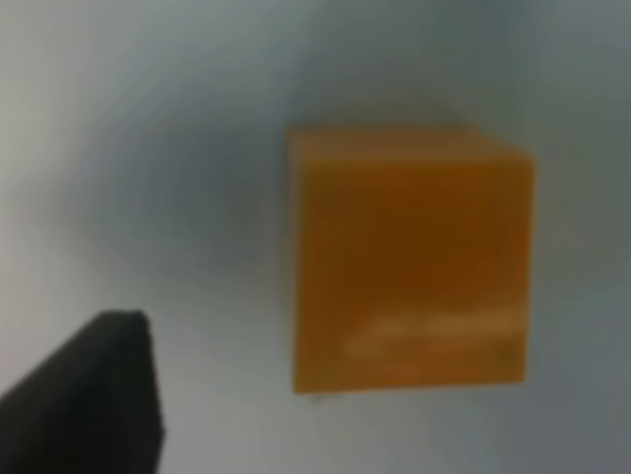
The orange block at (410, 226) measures 4.0 centimeters across.
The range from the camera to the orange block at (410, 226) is 15.1 centimeters.
